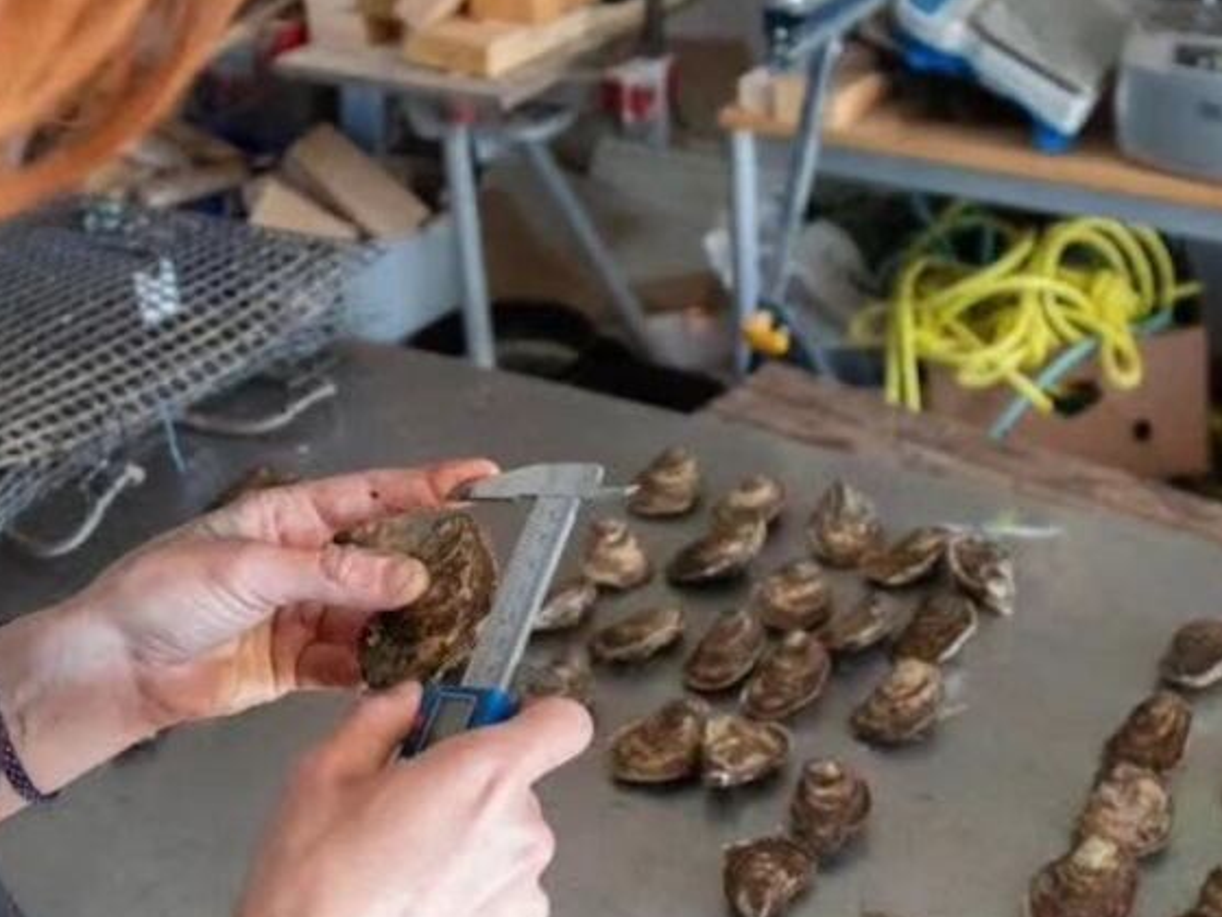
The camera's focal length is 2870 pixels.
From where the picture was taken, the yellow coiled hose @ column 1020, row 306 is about 365 centimetres away.
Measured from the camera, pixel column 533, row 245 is 462 centimetres away.
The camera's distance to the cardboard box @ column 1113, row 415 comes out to 379 centimetres.
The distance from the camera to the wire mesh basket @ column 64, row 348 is 290 centimetres.
